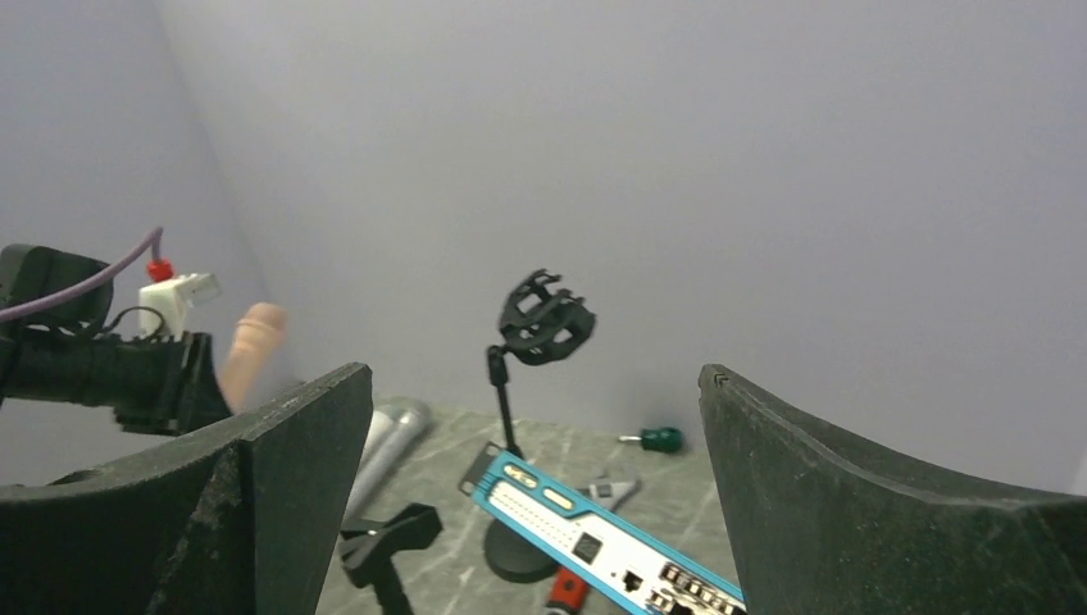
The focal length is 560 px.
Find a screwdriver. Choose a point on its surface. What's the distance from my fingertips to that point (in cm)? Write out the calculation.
Where the fingertips would meet: pixel (532, 375), depth ≈ 14.9 cm
Screwdriver: pixel (662, 441), depth ≈ 78.5 cm
Ahead = object depth - fingertip depth = 78.5 - 14.9 = 63.6 cm
Right of the fingertips ≈ 15.9 cm
Down from the fingertips ≈ 17.4 cm
Distance = √(ahead² + right² + down²) = √(63.6² + 15.9² + 17.4²) = 67.8 cm
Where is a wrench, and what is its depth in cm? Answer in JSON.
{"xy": [609, 490], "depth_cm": 72.8}
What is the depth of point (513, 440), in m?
0.604
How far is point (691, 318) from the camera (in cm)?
71.5
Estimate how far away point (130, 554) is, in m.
0.067
